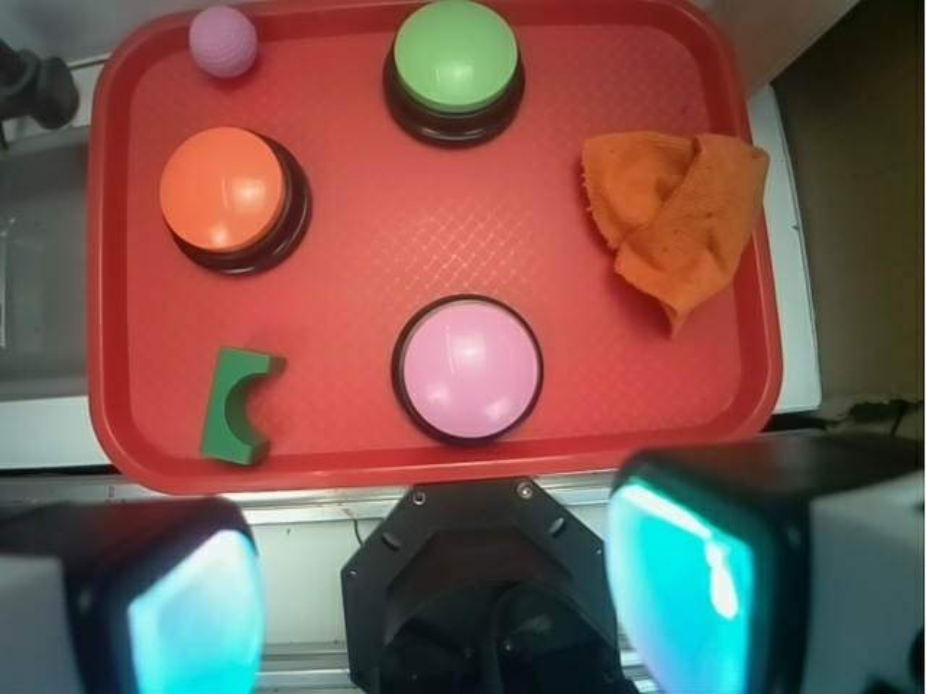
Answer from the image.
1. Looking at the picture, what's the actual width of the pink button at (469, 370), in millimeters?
82 mm.
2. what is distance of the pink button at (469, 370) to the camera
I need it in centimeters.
25.4 cm.
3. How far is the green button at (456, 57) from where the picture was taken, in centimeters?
26.3 cm.
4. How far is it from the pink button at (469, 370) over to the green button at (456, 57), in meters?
0.178 m.
